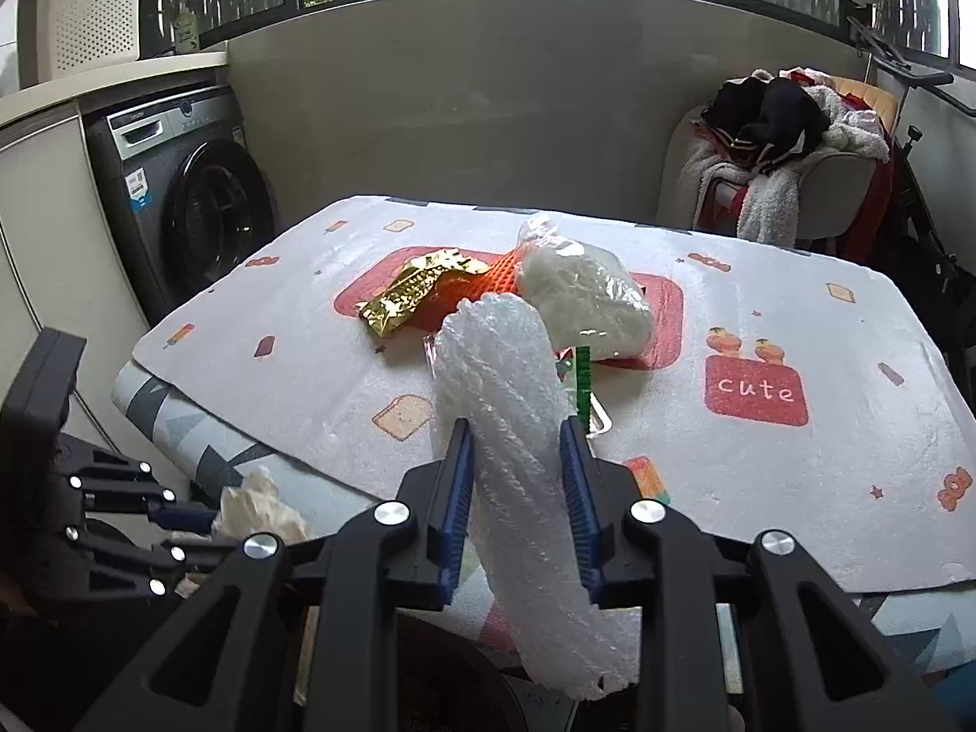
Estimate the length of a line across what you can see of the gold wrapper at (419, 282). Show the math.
Physical span: about 12.4 cm
Opposite edges: (364, 319), (463, 255)
Span in the image = sqrt((463 - 364)^2 + (319 - 255)^2) = 118 px
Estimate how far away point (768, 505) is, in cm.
23.0
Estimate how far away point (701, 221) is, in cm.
111.8
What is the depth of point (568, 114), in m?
1.18
